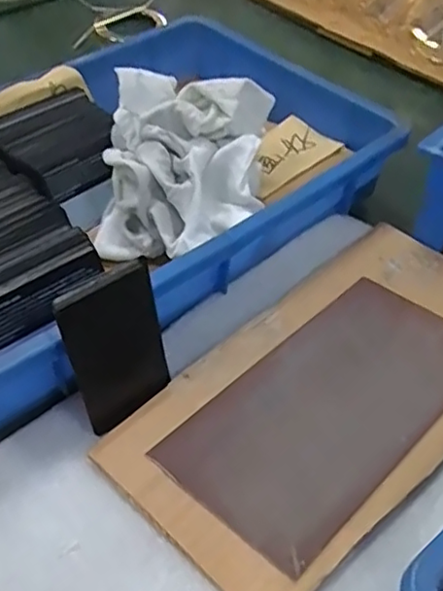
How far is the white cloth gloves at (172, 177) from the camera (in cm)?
42.0
